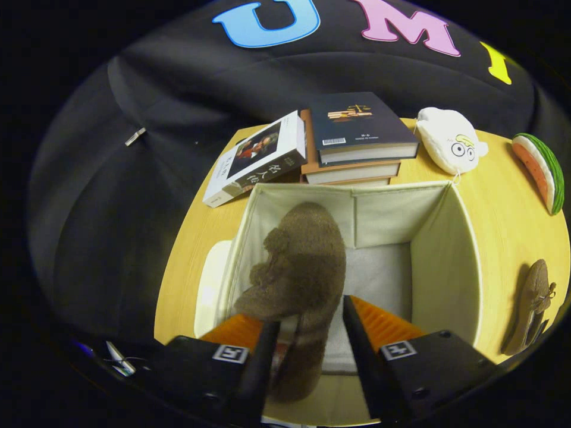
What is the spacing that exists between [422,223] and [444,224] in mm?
51

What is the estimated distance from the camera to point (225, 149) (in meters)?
0.627

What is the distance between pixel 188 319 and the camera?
317 mm

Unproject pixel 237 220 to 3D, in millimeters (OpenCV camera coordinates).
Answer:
(-106, 16, 416)

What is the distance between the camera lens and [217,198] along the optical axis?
1.413ft

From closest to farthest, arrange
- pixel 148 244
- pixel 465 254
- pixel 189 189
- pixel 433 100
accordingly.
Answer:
pixel 465 254 < pixel 433 100 < pixel 148 244 < pixel 189 189

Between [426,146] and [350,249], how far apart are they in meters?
0.314

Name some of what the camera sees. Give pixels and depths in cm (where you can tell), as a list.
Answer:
- tilted book [256, 157]: 37.0 cm
- table [515, 226]
- brown fuzzy shoe [301, 261]
- cream fabric storage box [444, 261]: 14.1 cm
- pale flat lid [213, 285]: 33.7 cm
- white plush toy [449, 139]: 25.6 cm

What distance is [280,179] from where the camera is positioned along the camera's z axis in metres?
0.411

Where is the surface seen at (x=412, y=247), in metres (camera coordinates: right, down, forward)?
(0.187, 0.057, 0.242)

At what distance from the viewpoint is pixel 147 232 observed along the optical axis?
0.712 meters

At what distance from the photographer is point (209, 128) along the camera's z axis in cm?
69.5

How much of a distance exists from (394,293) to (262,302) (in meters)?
0.214

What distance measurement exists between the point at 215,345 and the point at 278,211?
0.166 meters

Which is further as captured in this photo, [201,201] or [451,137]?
[201,201]

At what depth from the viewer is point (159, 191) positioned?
0.769 meters

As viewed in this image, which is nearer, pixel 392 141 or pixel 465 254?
pixel 465 254

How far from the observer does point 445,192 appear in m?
0.138
